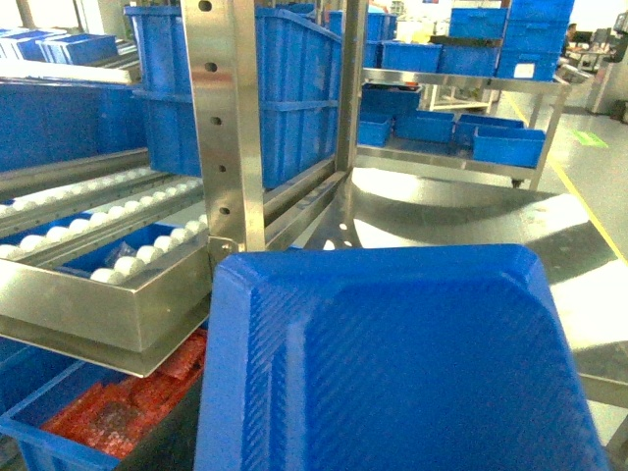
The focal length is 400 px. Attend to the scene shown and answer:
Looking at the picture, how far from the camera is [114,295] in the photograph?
366mm

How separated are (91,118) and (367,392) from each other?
41.51 inches

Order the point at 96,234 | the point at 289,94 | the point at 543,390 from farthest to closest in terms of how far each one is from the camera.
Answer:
the point at 289,94 → the point at 96,234 → the point at 543,390

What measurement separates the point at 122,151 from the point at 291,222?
1.893 ft

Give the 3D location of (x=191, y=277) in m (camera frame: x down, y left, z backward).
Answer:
(0.037, 0.150, -0.451)

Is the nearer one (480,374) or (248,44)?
(480,374)

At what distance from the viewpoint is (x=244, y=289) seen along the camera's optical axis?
0.074m

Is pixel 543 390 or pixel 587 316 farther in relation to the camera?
pixel 587 316

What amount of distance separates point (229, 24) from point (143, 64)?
55.0cm

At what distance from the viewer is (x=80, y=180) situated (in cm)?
82.2

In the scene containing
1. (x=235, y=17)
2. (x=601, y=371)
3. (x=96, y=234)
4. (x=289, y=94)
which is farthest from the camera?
(x=289, y=94)

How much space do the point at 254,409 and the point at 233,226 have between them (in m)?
0.409

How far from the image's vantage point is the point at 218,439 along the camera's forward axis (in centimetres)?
6.5

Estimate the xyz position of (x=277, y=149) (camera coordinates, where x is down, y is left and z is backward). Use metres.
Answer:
(-0.192, 0.094, -0.801)

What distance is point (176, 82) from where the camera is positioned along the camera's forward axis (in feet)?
2.647

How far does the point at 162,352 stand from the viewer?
0.422 meters

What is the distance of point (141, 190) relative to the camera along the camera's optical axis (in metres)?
0.884

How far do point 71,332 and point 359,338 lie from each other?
16.96 inches

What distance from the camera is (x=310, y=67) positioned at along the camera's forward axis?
868mm

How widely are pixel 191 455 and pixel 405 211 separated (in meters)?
0.818

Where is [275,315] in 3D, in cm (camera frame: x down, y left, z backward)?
(1.2, 0.8, -6.8)

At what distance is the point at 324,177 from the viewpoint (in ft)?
3.255
